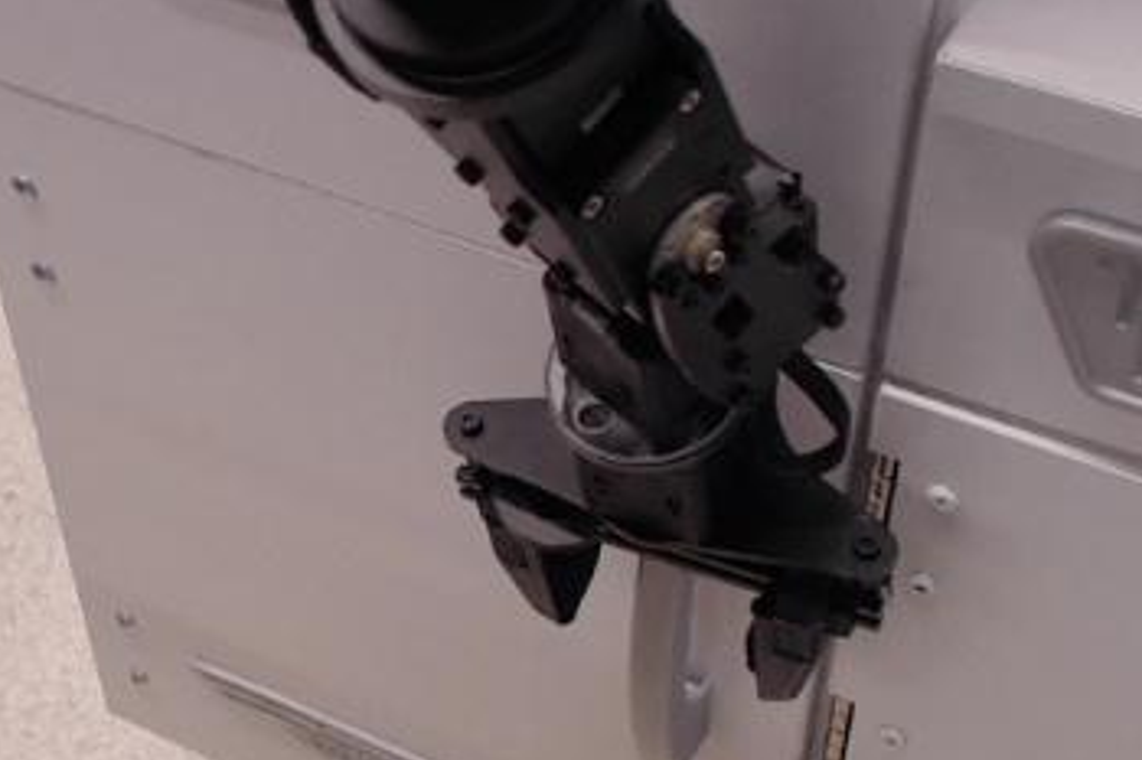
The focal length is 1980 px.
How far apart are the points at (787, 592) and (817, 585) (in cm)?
0.6
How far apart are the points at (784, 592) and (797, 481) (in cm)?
2.4
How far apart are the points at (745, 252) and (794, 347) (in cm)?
4.4
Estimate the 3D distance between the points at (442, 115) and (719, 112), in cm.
6.2
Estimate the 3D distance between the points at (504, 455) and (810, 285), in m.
0.10
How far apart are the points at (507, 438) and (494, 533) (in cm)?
2.6
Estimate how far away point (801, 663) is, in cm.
44.2
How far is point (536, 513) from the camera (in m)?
0.45
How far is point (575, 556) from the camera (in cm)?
48.1
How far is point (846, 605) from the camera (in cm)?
42.8
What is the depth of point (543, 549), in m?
0.45
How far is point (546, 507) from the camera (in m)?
0.45
